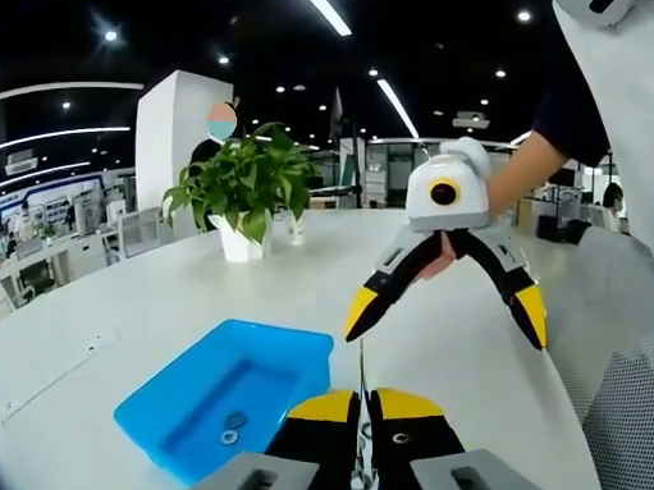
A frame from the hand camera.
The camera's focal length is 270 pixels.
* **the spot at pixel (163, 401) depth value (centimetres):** 16.4
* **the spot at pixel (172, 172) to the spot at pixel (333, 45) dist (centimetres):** 249.1
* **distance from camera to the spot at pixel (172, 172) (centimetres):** 271.4
